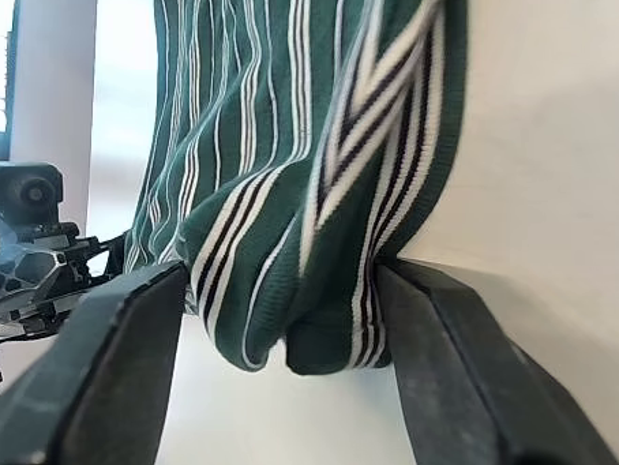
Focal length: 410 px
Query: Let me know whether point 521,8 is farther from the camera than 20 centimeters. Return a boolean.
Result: false
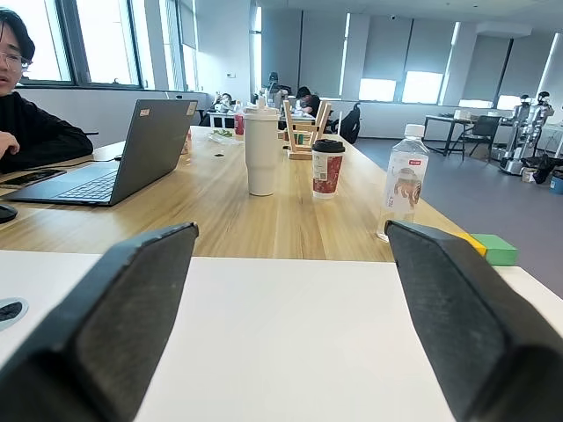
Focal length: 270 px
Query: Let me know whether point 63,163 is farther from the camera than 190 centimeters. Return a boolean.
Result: false
